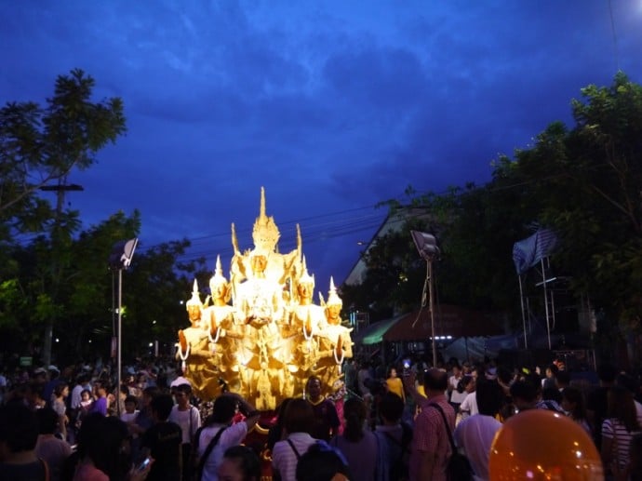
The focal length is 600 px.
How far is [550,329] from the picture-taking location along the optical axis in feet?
63.7

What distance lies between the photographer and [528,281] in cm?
2227

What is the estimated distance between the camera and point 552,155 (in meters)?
16.6

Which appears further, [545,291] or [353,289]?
[353,289]

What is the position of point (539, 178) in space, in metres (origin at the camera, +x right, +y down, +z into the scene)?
(6.23, -1.78, 17.23)

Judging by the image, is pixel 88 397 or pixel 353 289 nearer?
pixel 88 397

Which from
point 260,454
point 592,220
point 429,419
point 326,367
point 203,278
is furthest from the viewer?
point 203,278

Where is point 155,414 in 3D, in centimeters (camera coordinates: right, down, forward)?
(-155, 163, 567)

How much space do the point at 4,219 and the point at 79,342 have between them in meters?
18.6

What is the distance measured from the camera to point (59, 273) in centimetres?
2020

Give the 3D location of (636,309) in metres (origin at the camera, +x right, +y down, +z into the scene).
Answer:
(8.19, 1.79, 15.66)

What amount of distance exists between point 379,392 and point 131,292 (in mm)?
24663

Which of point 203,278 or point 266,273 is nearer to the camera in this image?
point 266,273

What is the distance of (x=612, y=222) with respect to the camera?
16.4 metres

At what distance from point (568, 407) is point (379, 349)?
33.0 meters

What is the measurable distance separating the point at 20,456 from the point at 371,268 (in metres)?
36.2

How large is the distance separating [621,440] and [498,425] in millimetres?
1105

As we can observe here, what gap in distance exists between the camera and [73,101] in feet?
49.6

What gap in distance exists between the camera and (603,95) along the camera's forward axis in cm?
1619

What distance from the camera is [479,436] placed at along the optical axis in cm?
459

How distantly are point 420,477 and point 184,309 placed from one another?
34.5 m

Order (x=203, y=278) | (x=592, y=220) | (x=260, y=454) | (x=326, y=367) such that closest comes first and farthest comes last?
(x=260, y=454) < (x=326, y=367) < (x=592, y=220) < (x=203, y=278)

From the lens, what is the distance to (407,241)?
35.4 metres
